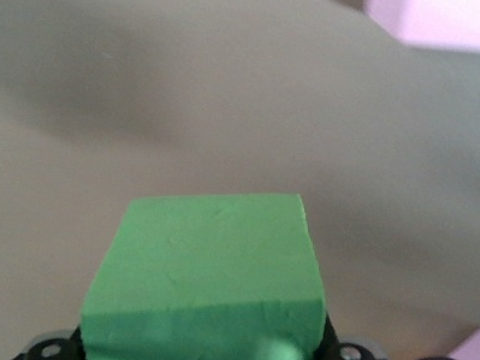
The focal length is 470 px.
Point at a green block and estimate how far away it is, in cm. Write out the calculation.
Position in the image: (205, 312)
Opposite edges: (82, 311), (325, 311)
Size in pixels = 325 - 82 = 243 px
True size ≈ 5.8 cm
Depth = focal length · true size / size in pixels = 470 · 5.8 / 243 = 11.2 cm
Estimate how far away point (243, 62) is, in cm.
27.8
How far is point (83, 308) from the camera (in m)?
0.112
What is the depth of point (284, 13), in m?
0.266
